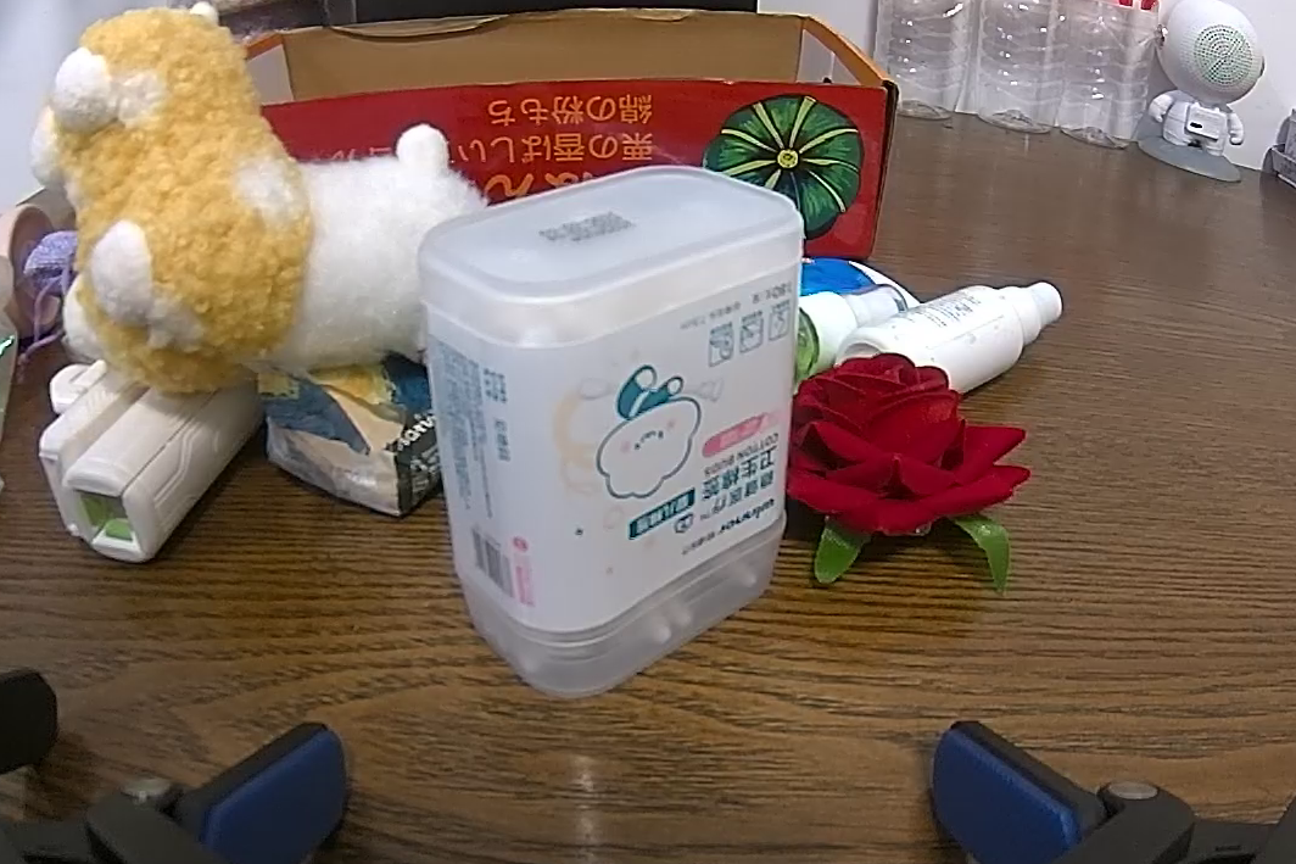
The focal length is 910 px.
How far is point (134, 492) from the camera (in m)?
0.184
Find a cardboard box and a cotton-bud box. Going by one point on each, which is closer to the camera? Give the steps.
Cardboard box: at (582, 131), depth ≈ 30.8 cm
Cotton-bud box: at (613, 423), depth ≈ 13.9 cm
Depths: 13.9 < 30.8
Closer to the camera: cotton-bud box
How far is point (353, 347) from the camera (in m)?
0.206
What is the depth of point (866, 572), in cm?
19.7
